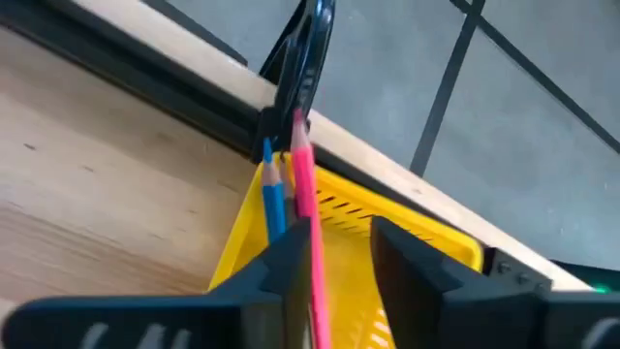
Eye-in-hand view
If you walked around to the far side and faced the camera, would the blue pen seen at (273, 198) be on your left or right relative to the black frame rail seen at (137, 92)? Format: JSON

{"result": "left"}

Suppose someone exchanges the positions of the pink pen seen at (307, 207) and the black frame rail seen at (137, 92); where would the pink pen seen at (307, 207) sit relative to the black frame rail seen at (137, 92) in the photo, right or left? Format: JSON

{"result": "left"}

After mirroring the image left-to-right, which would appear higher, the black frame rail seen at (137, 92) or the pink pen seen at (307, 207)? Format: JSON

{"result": "the black frame rail"}

